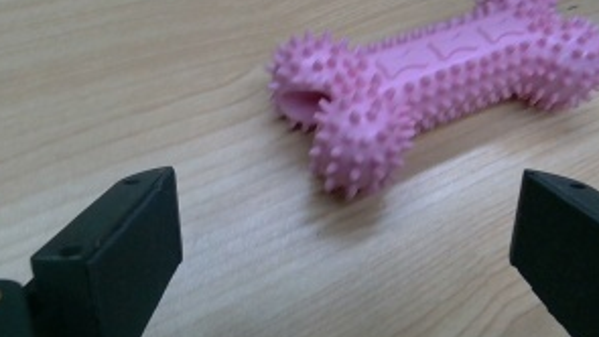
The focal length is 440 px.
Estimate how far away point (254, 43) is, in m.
0.183
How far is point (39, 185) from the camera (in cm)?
14.3
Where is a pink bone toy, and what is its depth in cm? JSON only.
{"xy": [374, 92], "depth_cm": 13.2}
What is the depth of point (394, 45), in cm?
14.5
